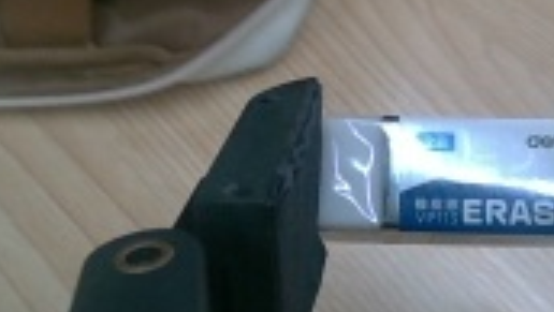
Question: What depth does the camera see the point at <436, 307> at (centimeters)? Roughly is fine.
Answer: The point at <436, 307> sits about 16 centimeters away.

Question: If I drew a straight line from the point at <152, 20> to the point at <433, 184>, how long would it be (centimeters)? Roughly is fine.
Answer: My estimate is 14 centimeters.

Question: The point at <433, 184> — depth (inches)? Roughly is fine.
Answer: Around 3 inches.

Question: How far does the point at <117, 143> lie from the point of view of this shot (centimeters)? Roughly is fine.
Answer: Somewhere near 20 centimeters.

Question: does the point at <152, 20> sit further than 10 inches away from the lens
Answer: no

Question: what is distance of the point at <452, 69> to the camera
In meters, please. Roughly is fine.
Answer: Depth: 0.19 meters.

